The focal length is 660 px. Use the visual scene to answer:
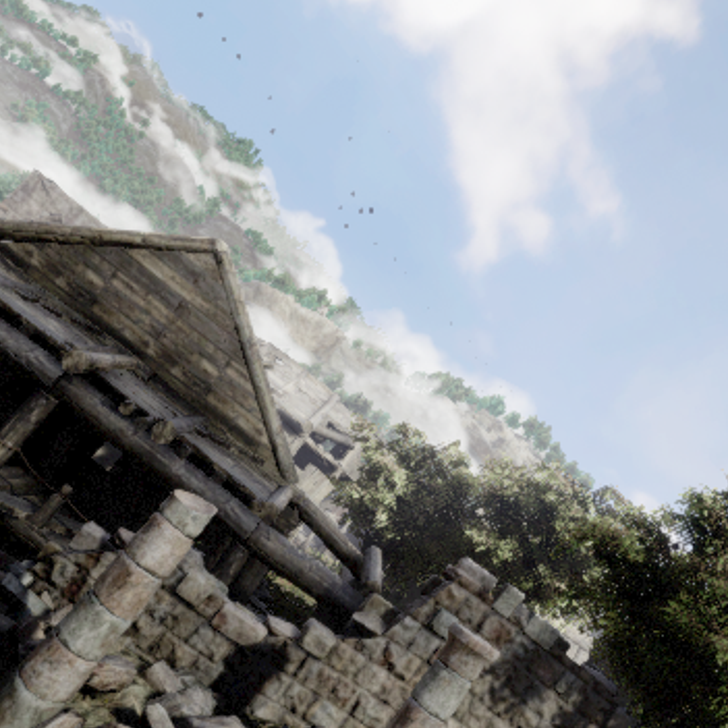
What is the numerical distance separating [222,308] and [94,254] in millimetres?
2867

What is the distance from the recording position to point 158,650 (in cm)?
884

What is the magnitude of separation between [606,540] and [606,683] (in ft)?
9.38

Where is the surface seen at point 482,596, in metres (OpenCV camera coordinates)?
(1.84, 3.62, 9.73)

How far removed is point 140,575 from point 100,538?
3335 mm

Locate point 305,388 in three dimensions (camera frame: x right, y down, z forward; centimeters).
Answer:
(-297, 158, 3523)

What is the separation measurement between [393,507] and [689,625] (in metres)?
17.9

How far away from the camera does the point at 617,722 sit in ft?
31.2

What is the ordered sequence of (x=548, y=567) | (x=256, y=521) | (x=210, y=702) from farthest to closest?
(x=548, y=567) → (x=256, y=521) → (x=210, y=702)

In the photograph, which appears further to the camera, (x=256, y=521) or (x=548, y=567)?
(x=548, y=567)

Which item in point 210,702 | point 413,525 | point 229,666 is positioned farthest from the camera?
point 413,525

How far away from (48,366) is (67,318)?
2175mm

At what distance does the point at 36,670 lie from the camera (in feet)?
20.3

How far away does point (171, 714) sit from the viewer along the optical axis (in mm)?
7246

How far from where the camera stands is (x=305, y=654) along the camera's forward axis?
9.14 metres

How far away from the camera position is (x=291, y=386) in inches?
1343

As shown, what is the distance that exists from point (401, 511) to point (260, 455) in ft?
38.1

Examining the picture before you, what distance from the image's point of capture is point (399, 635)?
942cm

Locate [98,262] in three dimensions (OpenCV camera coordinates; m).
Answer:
(-5.53, -1.98, 14.70)

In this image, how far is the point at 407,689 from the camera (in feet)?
30.4

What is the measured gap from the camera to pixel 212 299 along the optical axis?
14.7m

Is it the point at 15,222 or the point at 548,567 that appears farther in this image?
the point at 548,567

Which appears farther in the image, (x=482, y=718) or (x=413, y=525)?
(x=413, y=525)
